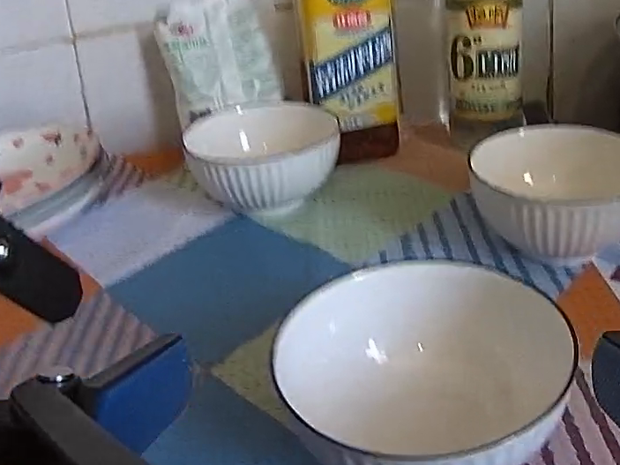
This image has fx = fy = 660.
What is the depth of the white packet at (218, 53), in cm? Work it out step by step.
Actual span ~ 9.2 cm
Edge pixels: (168, 68), (268, 40)
Apparent span = sqrt((268 - 168)**2 + (68 - 40)**2) = 104 px
Distance from the camera = focal length * actual span / apparent span = 660 * 9.2 / 104 = 58.4 cm
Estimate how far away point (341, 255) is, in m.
0.434
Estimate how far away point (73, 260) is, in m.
0.440
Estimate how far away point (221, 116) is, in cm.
52.3
